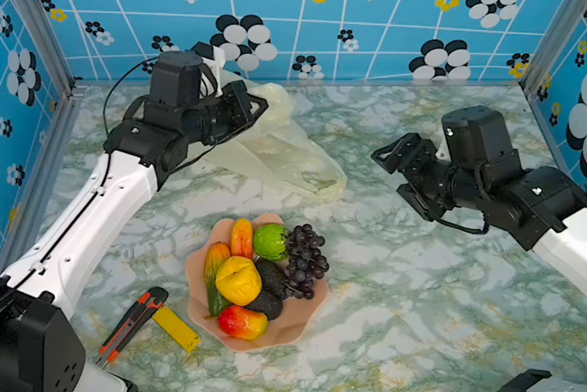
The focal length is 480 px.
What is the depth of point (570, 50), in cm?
110.4
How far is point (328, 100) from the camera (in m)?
1.196
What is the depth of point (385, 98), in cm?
119.9
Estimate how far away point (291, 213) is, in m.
1.002
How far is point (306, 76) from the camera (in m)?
1.261
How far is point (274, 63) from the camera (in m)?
1.228
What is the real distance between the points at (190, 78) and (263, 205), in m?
0.472
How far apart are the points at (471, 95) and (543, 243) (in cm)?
76.8
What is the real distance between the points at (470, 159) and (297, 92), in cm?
67.9
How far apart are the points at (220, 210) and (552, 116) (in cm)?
83.5
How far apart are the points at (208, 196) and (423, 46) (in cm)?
63.4
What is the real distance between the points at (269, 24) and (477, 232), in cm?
70.8
